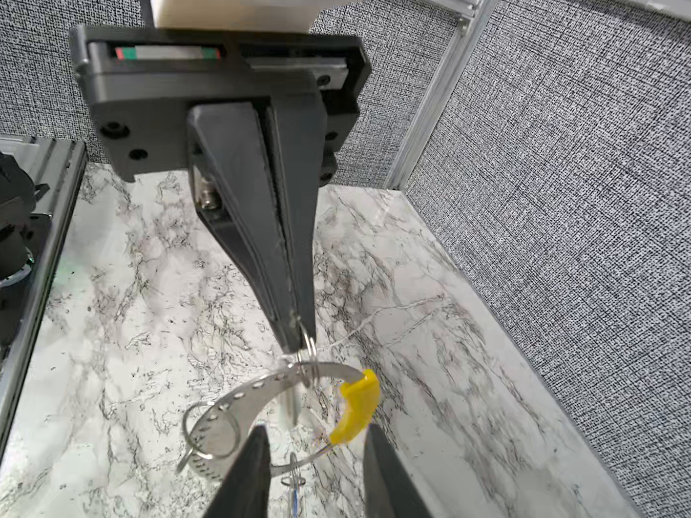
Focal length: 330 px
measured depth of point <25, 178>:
31.0 centimetres
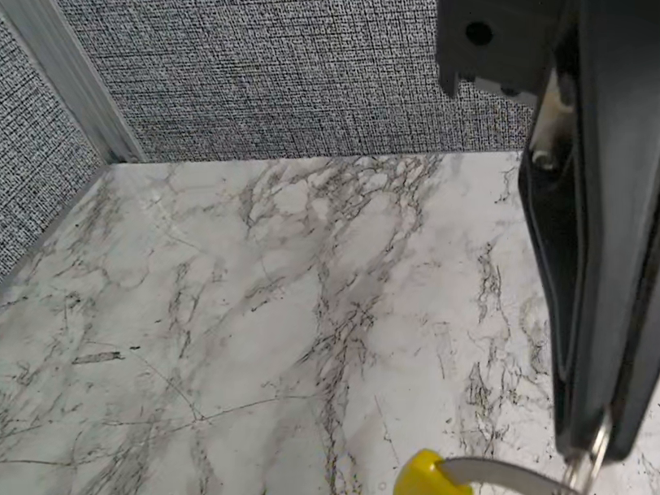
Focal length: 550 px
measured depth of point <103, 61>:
81.8 centimetres
